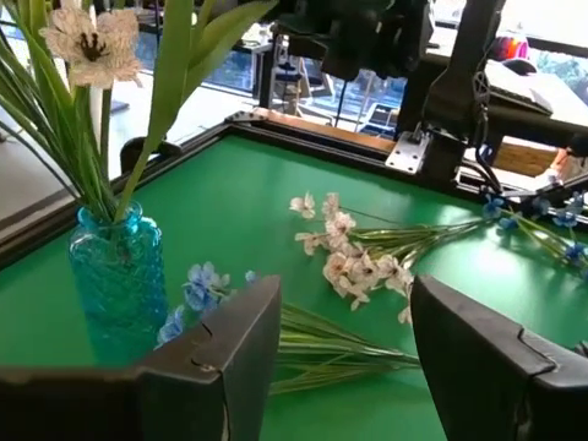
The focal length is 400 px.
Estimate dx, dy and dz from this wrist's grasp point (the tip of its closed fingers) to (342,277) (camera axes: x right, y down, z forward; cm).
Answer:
(3.5, 3.6, 28.1)

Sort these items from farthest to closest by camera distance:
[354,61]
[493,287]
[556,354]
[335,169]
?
[335,169]
[493,287]
[354,61]
[556,354]

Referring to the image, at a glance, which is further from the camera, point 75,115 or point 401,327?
point 401,327

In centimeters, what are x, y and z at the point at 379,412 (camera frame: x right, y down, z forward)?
(6.4, 14.3, 29.1)

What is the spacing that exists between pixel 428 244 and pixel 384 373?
210mm

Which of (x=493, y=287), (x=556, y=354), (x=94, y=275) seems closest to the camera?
(x=556, y=354)

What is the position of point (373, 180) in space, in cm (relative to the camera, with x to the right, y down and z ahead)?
(12.5, -6.3, 62.1)

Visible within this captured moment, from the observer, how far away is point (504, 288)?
43.3 cm

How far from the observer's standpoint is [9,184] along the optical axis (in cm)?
205.5

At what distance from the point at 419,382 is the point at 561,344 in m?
0.166

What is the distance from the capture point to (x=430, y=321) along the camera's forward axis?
0.286 ft

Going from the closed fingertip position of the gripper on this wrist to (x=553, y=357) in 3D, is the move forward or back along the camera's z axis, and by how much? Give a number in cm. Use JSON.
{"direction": "back", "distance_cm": 4.8}

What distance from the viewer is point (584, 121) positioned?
0.817 m

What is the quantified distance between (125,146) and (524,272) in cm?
54.4

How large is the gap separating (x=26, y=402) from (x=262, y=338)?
53mm

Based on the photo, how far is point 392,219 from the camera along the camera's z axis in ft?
1.726

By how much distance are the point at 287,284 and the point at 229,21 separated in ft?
0.845

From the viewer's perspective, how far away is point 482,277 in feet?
1.463

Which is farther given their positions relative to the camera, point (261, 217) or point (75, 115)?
point (261, 217)

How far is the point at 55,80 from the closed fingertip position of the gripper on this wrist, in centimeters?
16.9

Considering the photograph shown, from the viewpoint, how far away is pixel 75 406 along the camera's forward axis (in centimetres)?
3.6

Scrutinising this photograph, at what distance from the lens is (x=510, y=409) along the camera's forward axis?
2.32 inches

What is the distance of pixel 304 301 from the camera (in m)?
0.379

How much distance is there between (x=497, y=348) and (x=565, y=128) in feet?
3.077

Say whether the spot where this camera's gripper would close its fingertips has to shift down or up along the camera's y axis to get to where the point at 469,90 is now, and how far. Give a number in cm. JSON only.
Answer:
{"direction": "up", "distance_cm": 19.3}

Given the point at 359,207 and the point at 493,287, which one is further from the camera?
the point at 359,207

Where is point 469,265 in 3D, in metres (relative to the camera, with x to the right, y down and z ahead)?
(0.208, 0.053, 0.461)
